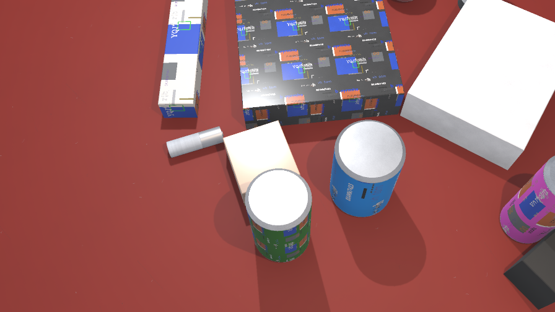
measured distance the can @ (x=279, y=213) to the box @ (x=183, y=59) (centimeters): 29.5
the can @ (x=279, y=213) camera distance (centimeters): 51.6
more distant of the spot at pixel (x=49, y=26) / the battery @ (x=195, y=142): spot at pixel (x=49, y=26)
